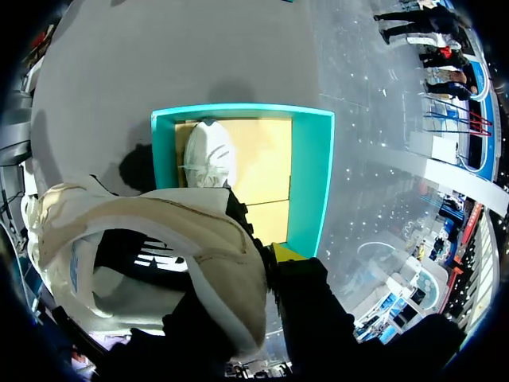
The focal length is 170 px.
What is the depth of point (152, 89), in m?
0.275
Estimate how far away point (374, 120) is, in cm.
48.9
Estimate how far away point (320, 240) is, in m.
0.567
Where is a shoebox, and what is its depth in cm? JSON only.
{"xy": [283, 142], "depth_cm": 39.5}
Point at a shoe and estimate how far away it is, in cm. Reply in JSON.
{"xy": [209, 166], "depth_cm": 28.7}
